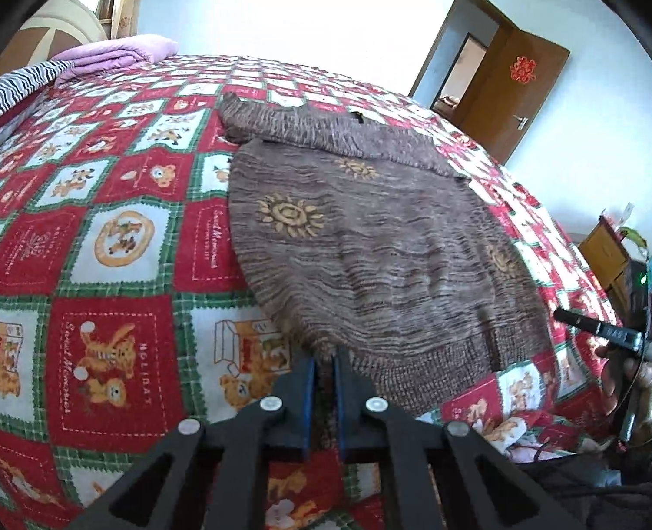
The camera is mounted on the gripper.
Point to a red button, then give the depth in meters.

This image doesn't seem to have a red button in it.

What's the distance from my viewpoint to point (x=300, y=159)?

roughly 0.269 m

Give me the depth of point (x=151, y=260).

roughly 0.139 m

